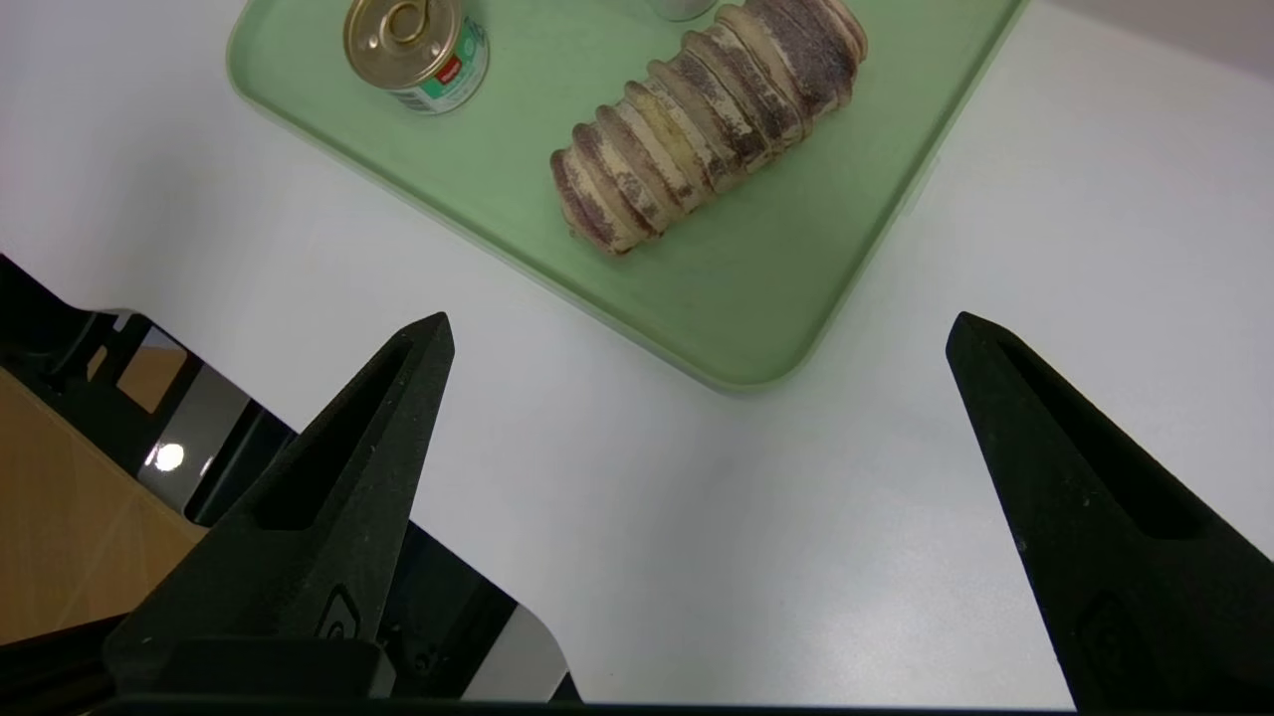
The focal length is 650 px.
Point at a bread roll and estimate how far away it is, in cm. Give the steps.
Location: (703, 125)
Opposite edges: (667, 60), (750, 175)
Size in the image = sqrt((750 - 667)^2 + (175 - 60)^2) = 142 px
Actual size: about 6.2 cm
Distance from the camera = focal length * actual size / size in the image = 650 * 6.2 / 142 = 28.4 cm
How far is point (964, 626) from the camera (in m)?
0.273
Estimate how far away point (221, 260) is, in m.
0.379
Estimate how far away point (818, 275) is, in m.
0.298
